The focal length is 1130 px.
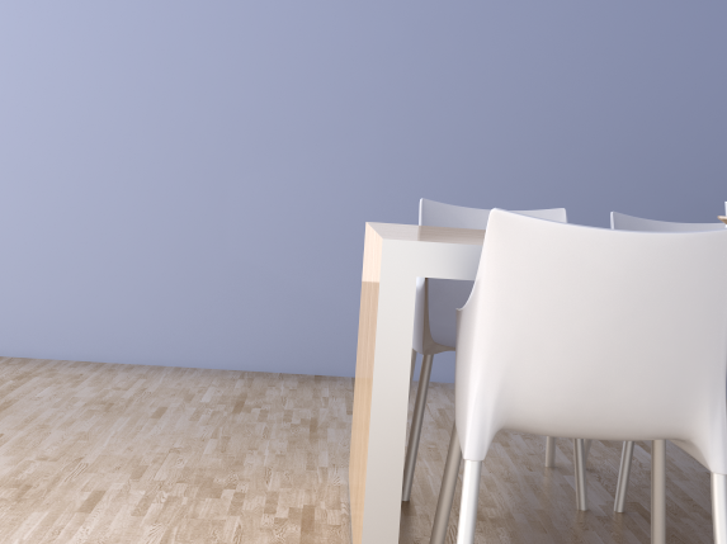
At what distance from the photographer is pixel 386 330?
2104 millimetres

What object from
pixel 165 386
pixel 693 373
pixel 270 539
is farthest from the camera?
pixel 165 386

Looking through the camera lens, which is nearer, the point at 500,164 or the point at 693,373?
the point at 693,373

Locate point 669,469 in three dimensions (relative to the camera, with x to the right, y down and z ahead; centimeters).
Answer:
(95, 62, 351)

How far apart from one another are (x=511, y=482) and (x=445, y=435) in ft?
1.93

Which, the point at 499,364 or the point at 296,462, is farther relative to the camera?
the point at 296,462

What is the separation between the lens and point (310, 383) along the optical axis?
462cm

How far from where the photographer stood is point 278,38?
4729mm

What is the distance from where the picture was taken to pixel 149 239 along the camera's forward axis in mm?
4776

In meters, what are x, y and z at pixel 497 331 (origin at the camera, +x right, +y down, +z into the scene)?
(0.23, 0.10, 1.89)

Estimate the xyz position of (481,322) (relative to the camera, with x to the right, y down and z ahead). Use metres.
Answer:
(0.20, 0.09, 1.91)

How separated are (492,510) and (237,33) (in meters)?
2.56

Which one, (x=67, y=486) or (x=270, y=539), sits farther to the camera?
(x=67, y=486)

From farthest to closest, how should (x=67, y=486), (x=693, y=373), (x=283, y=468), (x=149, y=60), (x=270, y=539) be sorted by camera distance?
(x=149, y=60), (x=283, y=468), (x=67, y=486), (x=270, y=539), (x=693, y=373)

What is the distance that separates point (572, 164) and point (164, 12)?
185cm

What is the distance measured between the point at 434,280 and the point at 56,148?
6.99ft

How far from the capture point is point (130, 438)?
11.4ft

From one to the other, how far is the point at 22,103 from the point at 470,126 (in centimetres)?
188

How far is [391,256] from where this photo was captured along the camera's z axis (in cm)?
210

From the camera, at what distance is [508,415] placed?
1.92 metres

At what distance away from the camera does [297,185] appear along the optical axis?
188 inches

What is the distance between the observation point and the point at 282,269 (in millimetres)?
4800

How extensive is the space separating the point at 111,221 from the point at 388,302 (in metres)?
2.90
